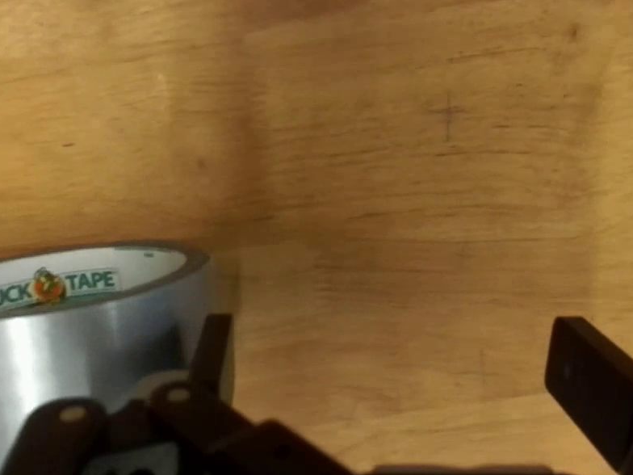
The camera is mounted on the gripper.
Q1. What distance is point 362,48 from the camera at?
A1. approx. 21.4 cm

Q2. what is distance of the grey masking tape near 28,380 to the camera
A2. approx. 13.5 cm

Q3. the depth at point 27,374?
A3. approx. 13.5 cm

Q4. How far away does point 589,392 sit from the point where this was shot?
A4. approx. 14.3 cm

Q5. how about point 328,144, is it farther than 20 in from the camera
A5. no

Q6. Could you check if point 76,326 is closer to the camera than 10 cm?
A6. no

